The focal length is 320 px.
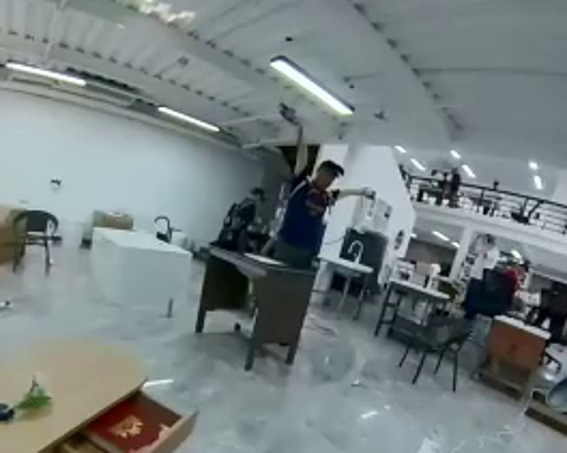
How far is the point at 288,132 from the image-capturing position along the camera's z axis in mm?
5964

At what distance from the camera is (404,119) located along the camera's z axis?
408.5 cm

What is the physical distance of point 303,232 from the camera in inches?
109.92

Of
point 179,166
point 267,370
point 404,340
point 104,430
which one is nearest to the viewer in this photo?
point 104,430

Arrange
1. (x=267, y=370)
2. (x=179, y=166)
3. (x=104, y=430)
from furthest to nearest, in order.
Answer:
1. (x=179, y=166)
2. (x=267, y=370)
3. (x=104, y=430)

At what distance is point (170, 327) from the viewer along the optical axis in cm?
264.0

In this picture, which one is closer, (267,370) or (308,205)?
(267,370)

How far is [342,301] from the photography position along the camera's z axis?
4464 millimetres

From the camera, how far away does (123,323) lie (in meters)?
2.50

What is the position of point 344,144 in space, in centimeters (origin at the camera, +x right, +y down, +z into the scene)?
(93.0, -130.7, 526.7)

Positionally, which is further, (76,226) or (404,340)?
(76,226)

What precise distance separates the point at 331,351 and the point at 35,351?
252.1 centimetres

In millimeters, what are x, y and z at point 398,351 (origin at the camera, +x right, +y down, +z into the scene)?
(1318, 1382, 3368)

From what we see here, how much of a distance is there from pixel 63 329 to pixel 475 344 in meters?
4.53

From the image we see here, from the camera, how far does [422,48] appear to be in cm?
275.3

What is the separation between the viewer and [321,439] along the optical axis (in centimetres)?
143.7

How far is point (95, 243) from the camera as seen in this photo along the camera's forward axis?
359.8 centimetres

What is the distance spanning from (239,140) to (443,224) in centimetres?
393.0

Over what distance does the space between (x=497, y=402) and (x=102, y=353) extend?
3.29 meters

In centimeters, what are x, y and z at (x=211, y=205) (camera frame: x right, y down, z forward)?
(-135.0, -42.6, 638.6)

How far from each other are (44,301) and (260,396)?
7.153 ft

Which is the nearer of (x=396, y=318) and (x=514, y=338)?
(x=514, y=338)

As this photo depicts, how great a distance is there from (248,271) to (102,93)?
4.75 m
